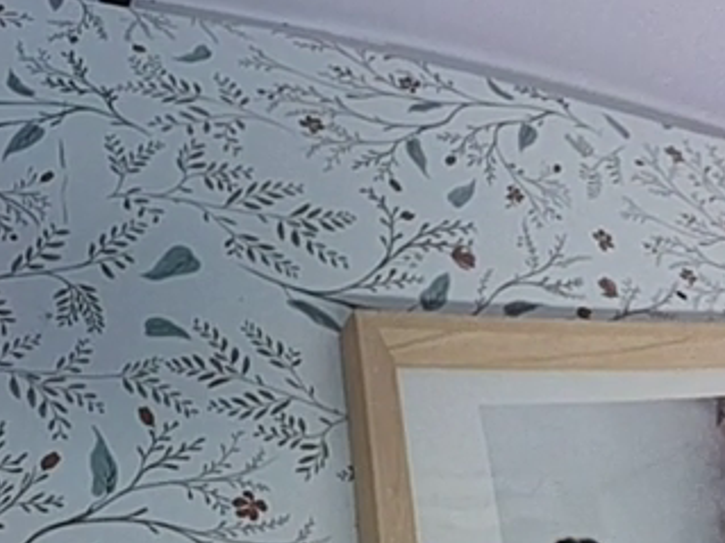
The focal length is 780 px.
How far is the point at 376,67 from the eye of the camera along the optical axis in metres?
0.541

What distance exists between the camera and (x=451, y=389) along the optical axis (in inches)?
16.06

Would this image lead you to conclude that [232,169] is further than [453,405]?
Yes

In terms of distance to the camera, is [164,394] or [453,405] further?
[453,405]

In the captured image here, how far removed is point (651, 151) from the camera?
0.595 meters

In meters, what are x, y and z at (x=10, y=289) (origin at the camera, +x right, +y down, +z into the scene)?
(-0.175, 0.011, 0.358)

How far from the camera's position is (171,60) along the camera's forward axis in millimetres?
481

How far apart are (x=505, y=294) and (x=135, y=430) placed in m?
0.232

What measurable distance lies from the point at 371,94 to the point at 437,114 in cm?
4.9

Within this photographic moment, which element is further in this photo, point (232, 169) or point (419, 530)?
point (232, 169)

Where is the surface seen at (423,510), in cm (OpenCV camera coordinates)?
(3.2, 11.6, 36.8)

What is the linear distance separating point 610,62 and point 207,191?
1.185 ft

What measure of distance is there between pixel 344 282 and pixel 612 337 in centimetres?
16.3

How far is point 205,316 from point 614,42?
0.402 metres

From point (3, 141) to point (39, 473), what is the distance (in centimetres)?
19.8

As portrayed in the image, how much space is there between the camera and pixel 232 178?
44.4cm

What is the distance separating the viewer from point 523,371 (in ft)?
1.408

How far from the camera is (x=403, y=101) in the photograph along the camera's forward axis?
52.9 cm

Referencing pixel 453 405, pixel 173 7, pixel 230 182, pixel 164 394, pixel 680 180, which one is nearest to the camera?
pixel 164 394

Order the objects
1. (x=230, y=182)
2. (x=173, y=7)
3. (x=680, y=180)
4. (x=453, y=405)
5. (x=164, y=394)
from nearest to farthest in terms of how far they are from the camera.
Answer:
(x=164, y=394), (x=453, y=405), (x=230, y=182), (x=173, y=7), (x=680, y=180)

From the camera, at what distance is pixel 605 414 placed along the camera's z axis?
43.5 cm

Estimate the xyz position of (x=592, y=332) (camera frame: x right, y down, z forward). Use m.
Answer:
(0.133, 0.036, 0.438)

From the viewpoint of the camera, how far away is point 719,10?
563 mm
